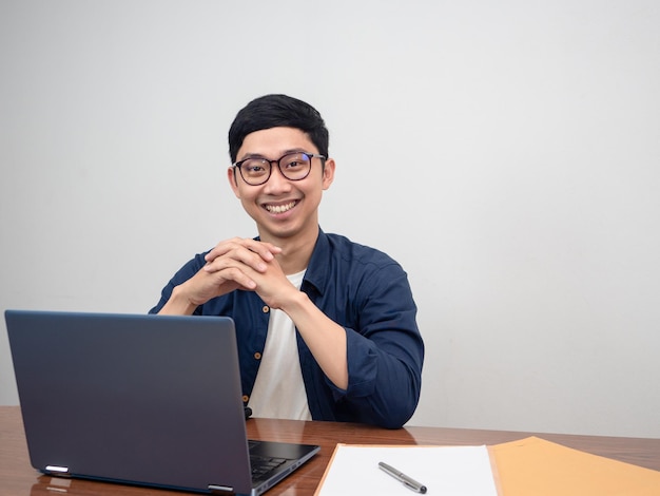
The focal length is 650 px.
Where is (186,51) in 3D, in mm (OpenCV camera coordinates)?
(-565, -773, 2564)

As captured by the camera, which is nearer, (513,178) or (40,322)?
(40,322)

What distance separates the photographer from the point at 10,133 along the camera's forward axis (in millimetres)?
2861

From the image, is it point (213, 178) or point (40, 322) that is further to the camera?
point (213, 178)

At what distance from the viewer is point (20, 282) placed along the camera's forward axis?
9.41 feet

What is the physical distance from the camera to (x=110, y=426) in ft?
3.13

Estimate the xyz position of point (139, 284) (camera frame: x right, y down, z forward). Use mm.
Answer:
(-782, 149, 2682)

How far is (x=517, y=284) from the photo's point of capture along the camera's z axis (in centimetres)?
220

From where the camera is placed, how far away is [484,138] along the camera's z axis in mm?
2193

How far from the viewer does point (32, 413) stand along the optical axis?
102cm

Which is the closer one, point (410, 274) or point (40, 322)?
point (40, 322)

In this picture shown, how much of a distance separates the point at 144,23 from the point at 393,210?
128cm

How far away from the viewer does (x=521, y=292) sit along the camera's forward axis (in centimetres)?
220

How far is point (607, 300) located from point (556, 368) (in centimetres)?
28

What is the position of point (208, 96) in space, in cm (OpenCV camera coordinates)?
(-47, -59, 254)

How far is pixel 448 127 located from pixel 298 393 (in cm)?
110

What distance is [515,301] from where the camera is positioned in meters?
2.20

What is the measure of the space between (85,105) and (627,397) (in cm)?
234

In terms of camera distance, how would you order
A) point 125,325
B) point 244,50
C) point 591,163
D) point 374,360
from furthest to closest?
point 244,50, point 591,163, point 374,360, point 125,325

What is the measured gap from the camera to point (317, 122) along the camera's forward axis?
1646 millimetres

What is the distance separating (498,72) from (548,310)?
81 cm

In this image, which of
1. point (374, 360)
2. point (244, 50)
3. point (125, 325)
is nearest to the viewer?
point (125, 325)

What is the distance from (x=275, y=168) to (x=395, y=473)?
2.74 ft
